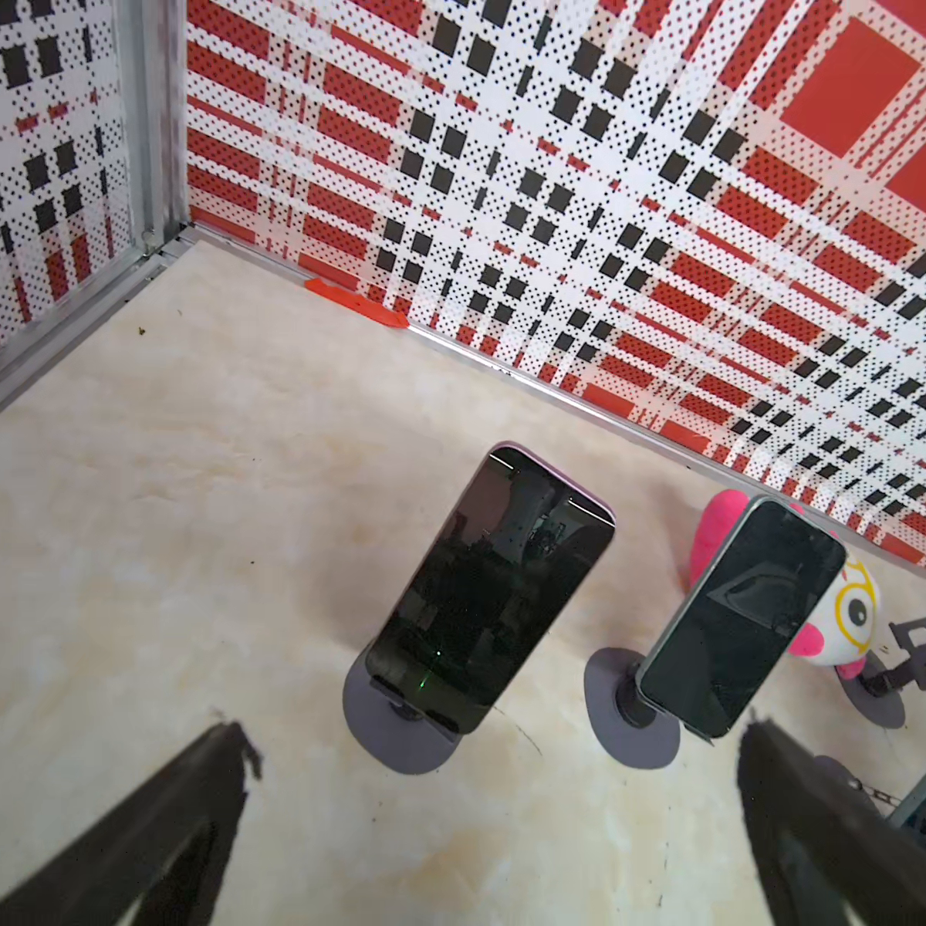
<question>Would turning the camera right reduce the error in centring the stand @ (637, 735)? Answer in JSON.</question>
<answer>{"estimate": "yes"}</answer>
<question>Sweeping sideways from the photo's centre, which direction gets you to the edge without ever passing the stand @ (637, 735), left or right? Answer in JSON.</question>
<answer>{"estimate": "left"}</answer>
